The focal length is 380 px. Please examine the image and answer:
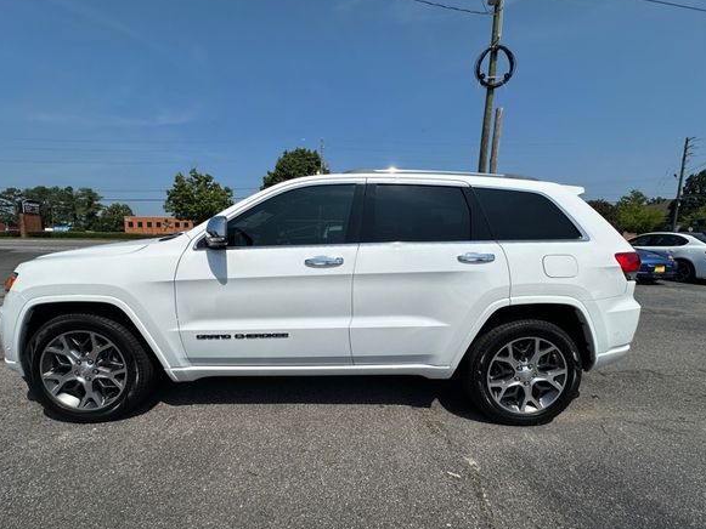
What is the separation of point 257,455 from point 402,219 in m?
1.94

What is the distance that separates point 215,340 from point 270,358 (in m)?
0.42

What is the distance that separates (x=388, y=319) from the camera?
2.76m

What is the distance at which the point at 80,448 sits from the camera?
250 cm

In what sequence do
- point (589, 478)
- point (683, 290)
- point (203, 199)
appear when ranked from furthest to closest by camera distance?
point (203, 199)
point (683, 290)
point (589, 478)

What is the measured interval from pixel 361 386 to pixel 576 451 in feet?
5.66

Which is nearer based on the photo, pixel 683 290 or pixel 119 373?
pixel 119 373

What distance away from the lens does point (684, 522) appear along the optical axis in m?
2.00

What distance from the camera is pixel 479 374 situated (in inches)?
112

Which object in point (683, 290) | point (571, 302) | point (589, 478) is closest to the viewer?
point (589, 478)

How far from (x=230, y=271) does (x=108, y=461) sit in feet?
4.76

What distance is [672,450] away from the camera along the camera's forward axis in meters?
2.62

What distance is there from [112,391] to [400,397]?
235 cm

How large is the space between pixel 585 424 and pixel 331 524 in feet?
7.13

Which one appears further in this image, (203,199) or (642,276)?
(203,199)

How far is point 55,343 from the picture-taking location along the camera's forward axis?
277cm

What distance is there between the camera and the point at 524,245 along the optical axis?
2806 mm

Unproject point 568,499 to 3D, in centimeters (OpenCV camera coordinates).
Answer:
(122, 134, 214)

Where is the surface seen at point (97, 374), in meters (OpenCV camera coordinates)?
(-1.95, 0.84, 2.80)

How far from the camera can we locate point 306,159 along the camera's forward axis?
50.2 meters

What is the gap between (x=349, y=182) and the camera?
2.92 metres

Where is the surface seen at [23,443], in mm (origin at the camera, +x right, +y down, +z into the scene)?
(-2304, 1252, 2544)

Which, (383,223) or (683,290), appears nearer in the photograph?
(383,223)
